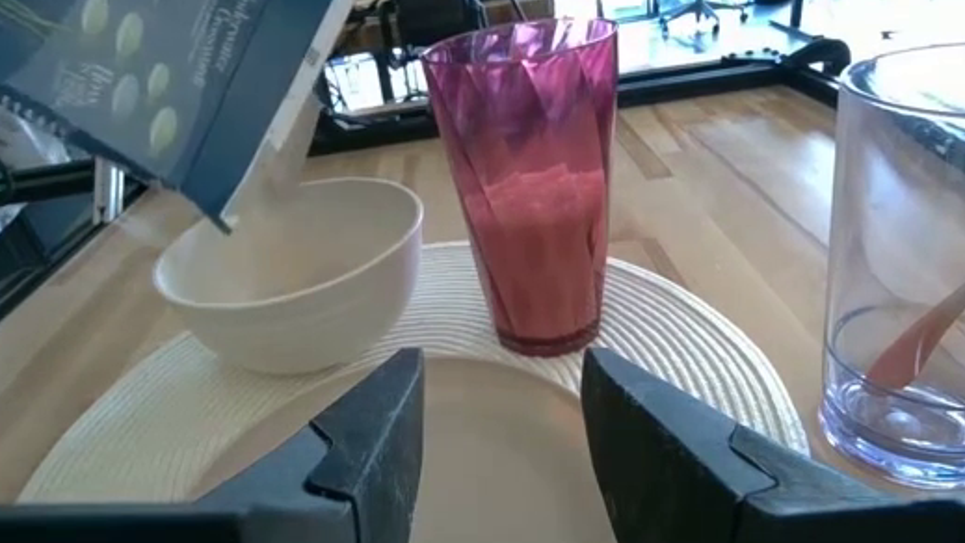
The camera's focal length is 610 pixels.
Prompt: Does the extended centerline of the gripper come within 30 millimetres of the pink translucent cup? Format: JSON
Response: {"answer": true}

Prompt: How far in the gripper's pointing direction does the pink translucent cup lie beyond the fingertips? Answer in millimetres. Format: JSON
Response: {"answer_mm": 168}

